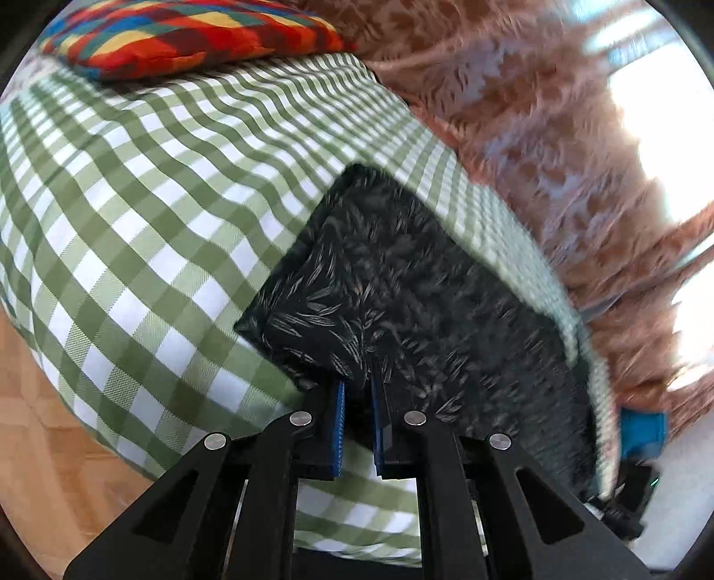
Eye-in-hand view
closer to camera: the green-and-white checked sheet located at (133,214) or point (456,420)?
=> the green-and-white checked sheet located at (133,214)
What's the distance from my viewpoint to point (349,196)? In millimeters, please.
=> 182 mm
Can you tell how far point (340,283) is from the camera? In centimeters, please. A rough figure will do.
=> 14 cm
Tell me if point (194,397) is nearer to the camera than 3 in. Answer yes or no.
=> no
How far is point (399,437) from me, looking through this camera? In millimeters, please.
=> 73 mm
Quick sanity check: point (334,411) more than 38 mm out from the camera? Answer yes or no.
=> yes
